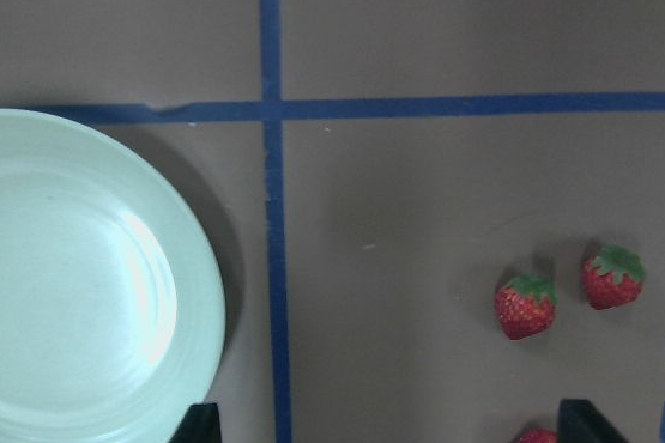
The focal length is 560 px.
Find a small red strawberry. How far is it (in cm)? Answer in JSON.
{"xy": [525, 303], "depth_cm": 29.5}
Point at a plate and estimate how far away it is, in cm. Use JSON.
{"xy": [89, 291], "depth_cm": 29.9}
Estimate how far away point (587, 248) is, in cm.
31.6
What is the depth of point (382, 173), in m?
0.30
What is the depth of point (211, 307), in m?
0.29
